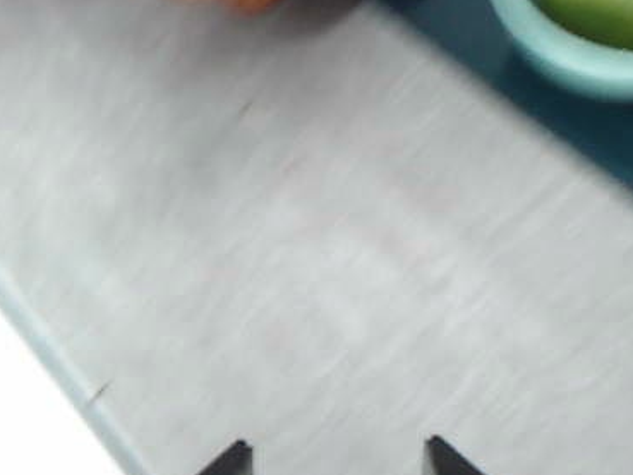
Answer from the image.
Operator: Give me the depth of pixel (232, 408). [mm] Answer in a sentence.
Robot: The z-distance from the camera to pixel (232, 408) is 340 mm.
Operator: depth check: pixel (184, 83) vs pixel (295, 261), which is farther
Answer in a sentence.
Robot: Between pixel (184, 83) and pixel (295, 261), the more distant from the lens is pixel (184, 83).
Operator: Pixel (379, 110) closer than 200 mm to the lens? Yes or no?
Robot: no
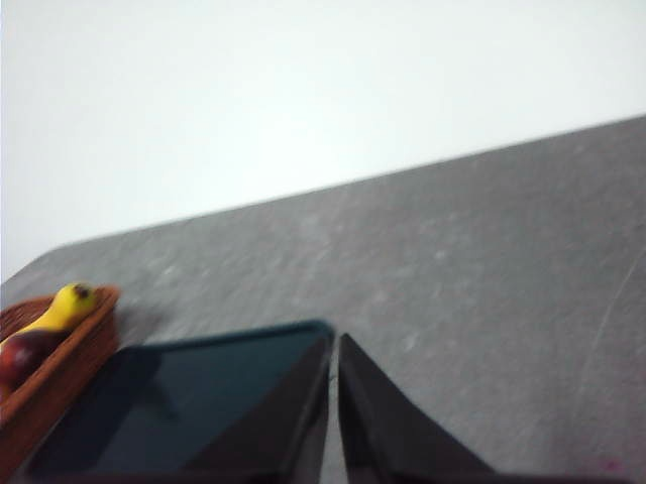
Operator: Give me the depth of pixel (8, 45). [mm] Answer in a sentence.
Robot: The z-distance from the camera to pixel (8, 45) is 756 mm.
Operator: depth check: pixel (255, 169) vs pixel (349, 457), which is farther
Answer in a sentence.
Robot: Between pixel (255, 169) and pixel (349, 457), the more distant from the lens is pixel (255, 169).
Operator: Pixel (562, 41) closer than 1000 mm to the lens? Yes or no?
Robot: yes
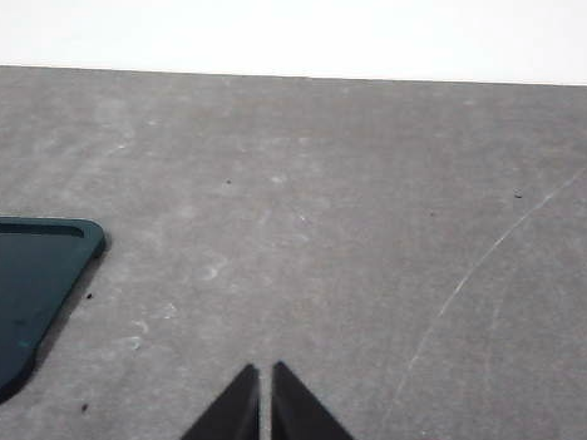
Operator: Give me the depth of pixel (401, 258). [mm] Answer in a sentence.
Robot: The z-distance from the camera to pixel (401, 258) is 368 mm.
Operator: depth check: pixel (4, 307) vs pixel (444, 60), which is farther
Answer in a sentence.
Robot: Between pixel (4, 307) and pixel (444, 60), the more distant from the lens is pixel (444, 60).
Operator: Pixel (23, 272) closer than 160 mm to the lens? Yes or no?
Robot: no
